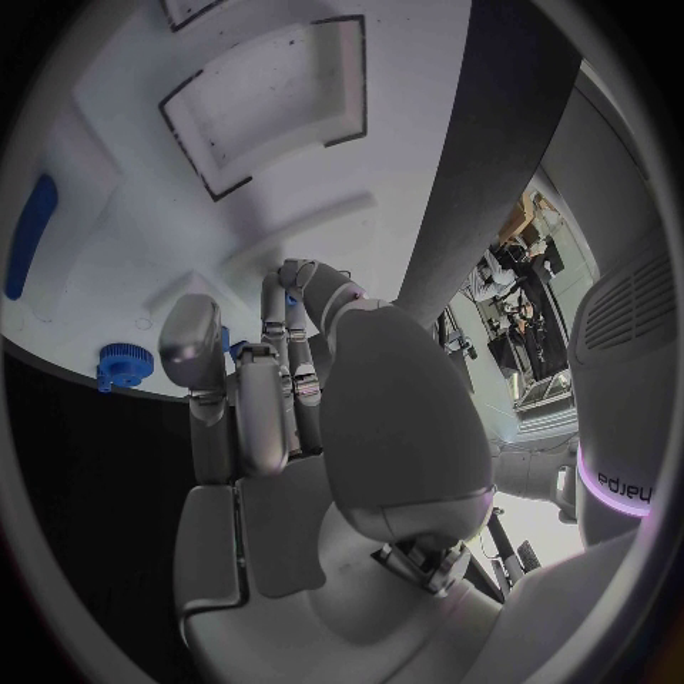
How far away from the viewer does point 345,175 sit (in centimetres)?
9.4

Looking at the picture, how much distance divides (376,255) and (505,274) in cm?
263.0

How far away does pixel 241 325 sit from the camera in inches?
6.64

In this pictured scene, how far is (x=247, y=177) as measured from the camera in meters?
0.06

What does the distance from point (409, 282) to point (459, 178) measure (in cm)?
14.1

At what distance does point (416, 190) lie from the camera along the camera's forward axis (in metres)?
0.12

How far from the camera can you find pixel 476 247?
226 mm

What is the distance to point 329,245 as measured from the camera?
12.9 cm

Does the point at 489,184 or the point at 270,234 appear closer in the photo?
the point at 270,234

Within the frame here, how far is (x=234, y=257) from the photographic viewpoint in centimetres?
10.9

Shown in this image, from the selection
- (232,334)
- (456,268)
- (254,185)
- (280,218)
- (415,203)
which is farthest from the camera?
(456,268)

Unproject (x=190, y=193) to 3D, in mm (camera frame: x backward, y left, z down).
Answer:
(-65, 71, -58)

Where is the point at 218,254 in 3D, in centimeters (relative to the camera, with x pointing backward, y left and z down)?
(-10.2, 7.5, -4.4)

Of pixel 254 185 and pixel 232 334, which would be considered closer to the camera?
pixel 254 185

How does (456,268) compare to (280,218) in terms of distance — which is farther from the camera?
(456,268)

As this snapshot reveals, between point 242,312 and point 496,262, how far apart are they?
8.967 ft

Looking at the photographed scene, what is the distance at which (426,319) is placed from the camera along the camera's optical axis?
448 millimetres

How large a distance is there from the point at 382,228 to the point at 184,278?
0.15 m

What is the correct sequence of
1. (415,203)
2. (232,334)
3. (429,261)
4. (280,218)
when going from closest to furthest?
(280,218)
(415,203)
(232,334)
(429,261)

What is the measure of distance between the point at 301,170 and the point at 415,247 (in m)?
0.15

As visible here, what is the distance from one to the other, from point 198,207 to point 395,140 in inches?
4.33

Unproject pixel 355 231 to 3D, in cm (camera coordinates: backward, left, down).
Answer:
(-12.6, -1.2, -6.2)

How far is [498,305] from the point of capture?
7.610 feet
